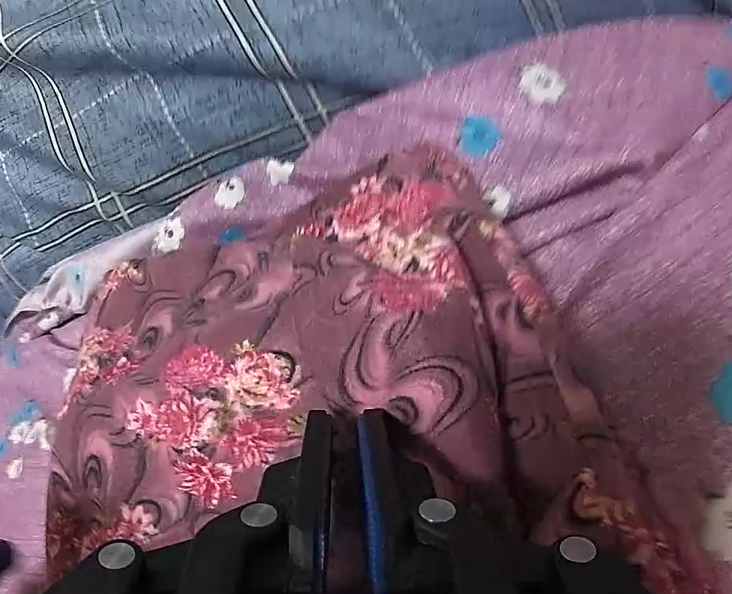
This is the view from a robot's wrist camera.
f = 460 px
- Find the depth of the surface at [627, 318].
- Depth: 14.1 centimeters.
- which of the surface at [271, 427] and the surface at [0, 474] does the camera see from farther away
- That's the surface at [0, 474].
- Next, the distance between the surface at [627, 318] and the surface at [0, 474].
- roughly 38.2 centimeters
